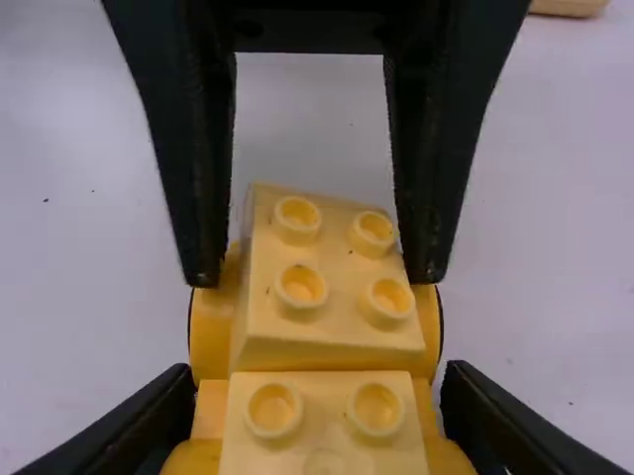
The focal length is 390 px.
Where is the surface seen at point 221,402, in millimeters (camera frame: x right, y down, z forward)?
(-20, 34, 81)

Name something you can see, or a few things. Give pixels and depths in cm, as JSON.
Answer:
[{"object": "askew brick", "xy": [327, 282], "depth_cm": 6.9}, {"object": "yellow brick", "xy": [322, 425], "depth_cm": 6.2}]

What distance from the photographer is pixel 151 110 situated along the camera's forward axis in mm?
66

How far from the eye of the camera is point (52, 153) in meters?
0.169

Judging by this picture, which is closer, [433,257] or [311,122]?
[433,257]

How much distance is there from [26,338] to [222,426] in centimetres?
7.5

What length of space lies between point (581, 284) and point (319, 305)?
0.113 metres

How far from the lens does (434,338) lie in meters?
0.085

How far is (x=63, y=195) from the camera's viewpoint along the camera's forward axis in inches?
6.01

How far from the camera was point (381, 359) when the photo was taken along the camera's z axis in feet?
0.227

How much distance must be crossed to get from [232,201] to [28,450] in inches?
3.83

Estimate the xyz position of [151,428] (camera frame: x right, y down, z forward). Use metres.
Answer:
(-0.031, 0.035, 0.072)

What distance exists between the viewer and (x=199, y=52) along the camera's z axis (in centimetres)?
6.6

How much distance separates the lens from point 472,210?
6.12 inches

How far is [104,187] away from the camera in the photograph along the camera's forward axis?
0.514 feet

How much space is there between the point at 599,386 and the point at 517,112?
5.96 inches

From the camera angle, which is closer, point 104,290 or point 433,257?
point 433,257
